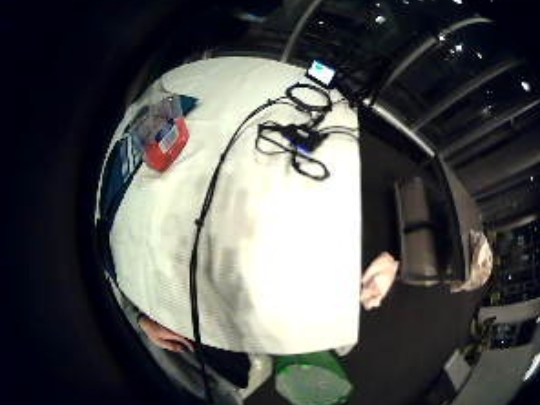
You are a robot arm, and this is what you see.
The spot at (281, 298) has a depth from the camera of 20 centimeters.
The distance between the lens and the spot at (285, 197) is 25 centimeters.
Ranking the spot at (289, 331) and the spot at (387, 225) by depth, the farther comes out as the spot at (387, 225).
